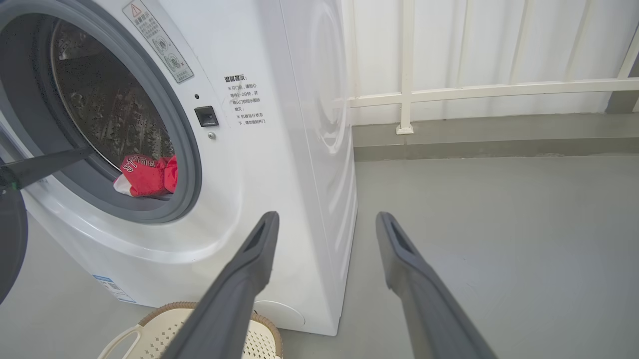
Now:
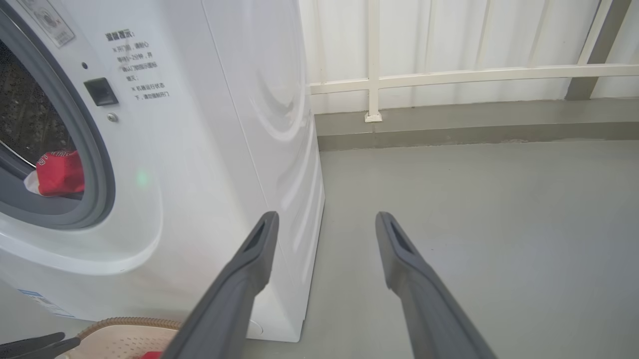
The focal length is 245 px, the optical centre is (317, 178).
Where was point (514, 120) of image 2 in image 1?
[550, 134]
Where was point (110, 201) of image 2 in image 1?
[193, 202]
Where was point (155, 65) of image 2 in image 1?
[258, 100]
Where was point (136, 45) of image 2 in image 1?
[246, 85]
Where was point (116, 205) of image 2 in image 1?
[197, 205]
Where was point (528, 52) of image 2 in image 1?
[564, 66]
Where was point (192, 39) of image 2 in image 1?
[284, 80]
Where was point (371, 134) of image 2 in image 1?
[402, 146]
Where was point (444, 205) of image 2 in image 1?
[476, 217]
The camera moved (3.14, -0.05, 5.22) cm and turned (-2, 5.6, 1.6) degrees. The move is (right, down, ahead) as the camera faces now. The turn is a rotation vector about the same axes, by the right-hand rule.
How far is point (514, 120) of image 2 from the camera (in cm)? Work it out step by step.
Same point in image 1: (550, 134)
Lens distortion: too large to triangulate
Depth by eye ≈ 86.8 cm
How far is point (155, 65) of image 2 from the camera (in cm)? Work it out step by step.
Same point in image 1: (258, 100)
Lens distortion: small
With the camera's turn undone = (258, 100) rotated by (2, -5.6, -1.6) degrees = (229, 90)
Disparity in x = 229 - 155 = 74 px
Pixels from centre = 229 - 317 = -88 px
Depth = (focal length * move right - pixels from centre * move ahead) / disparity = (245 * 3.14 - (-88) * 5.22) / 74 = (769.3 - (-459.36)) / 74 = 1228.66 / 74 = 16.6 cm
